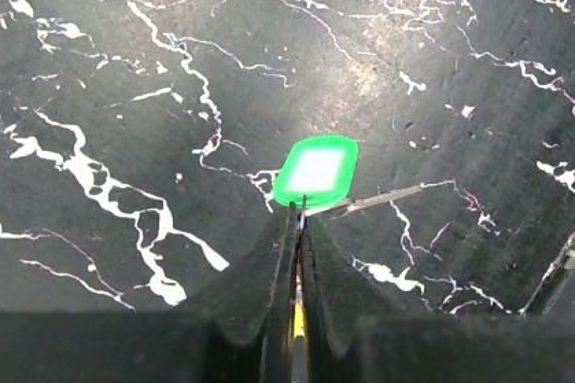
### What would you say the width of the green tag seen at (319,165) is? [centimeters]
Around 1.9 cm across.

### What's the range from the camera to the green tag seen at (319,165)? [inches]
It's roughly 6.1 in from the lens.

